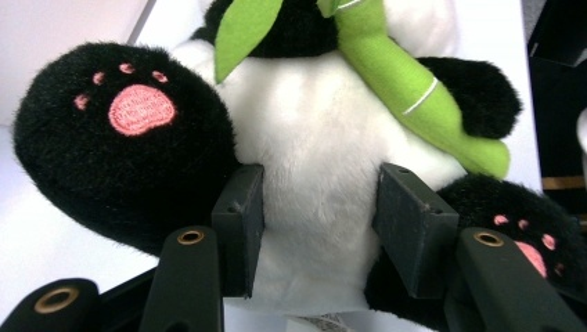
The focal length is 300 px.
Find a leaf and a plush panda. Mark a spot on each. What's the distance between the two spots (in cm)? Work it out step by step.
Leaf: pixel (249, 17), depth ≈ 8.8 cm
Plush panda: pixel (137, 134), depth ≈ 7.0 cm
Difference in the image plane ≈ 4.4 cm
Depth difference = 8.8 - 7.0 = 1.8 cm
Straight-line distance = sqrt(difference in the image plane^2 + depth difference^2) = sqrt(4.4^2 + 1.8^2) = 4.8 cm
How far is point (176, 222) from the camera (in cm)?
8.0
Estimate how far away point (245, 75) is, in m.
0.096
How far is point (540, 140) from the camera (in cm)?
27.8
